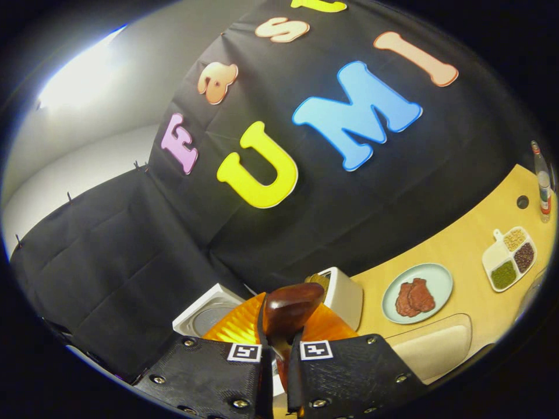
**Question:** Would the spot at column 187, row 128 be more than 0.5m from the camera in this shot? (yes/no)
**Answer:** yes

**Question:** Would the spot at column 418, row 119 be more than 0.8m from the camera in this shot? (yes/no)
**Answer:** no

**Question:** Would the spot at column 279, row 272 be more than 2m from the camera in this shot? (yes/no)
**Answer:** no

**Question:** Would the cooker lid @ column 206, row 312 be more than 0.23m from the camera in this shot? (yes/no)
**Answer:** yes

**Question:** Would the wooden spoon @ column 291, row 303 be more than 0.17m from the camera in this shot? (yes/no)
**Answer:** no

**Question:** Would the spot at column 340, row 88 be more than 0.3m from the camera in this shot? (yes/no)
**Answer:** yes

